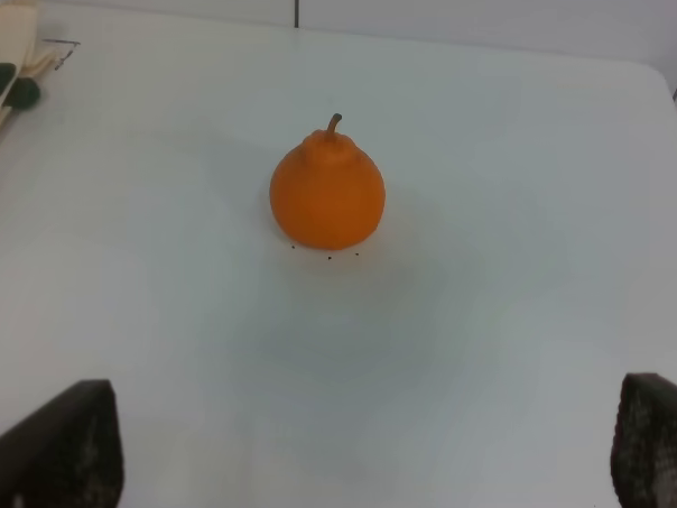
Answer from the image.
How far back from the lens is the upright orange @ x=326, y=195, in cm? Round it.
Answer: 45 centimeters
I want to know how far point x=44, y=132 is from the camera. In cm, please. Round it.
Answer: 58 centimeters
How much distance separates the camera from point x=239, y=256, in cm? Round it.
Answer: 49 centimeters
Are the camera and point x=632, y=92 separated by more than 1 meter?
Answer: nope
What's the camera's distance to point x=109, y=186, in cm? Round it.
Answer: 54 centimeters
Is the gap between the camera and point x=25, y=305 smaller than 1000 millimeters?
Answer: yep
